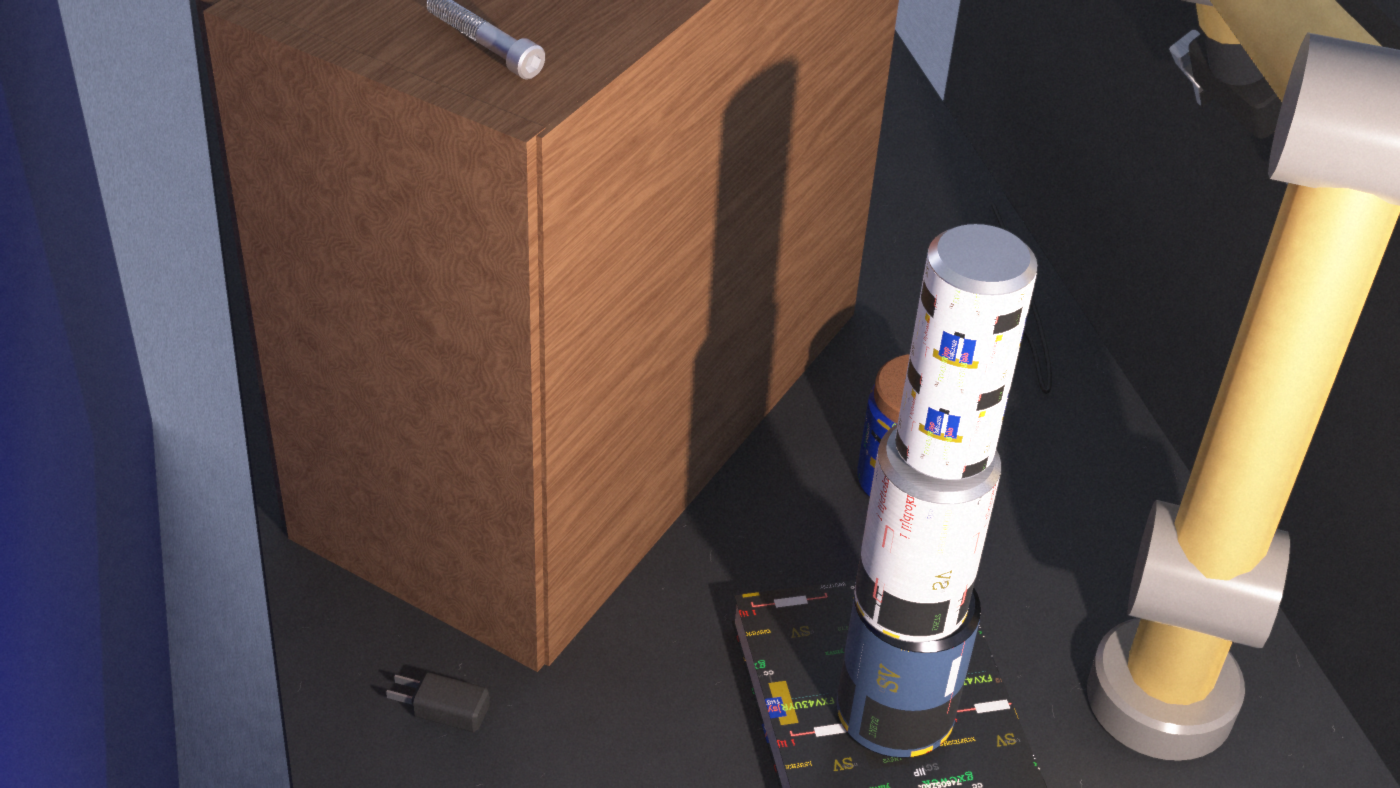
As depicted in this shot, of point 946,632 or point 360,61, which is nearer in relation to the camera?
point 360,61

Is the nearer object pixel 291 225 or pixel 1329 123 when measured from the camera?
pixel 1329 123

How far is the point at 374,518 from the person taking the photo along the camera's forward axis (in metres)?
1.13

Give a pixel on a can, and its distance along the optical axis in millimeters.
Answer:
[964, 350], 852 millimeters

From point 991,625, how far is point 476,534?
0.36m

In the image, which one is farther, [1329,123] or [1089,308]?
[1089,308]

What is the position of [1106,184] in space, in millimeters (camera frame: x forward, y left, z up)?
(1820, -423, 218)

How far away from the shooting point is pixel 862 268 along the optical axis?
1.46m

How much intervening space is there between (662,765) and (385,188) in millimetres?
401

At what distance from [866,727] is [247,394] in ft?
1.80

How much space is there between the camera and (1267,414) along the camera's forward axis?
93.9cm

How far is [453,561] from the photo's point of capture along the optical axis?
111.3 centimetres

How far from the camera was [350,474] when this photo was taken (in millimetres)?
1118

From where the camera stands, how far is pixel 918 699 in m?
1.02

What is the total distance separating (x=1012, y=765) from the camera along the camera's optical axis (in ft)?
3.51

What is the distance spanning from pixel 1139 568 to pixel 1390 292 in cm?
46.8

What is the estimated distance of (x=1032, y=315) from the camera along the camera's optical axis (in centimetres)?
142.8

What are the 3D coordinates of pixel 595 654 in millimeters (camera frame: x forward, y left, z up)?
(1149, 69, -171)

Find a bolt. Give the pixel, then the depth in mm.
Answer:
[492,38], 899 mm
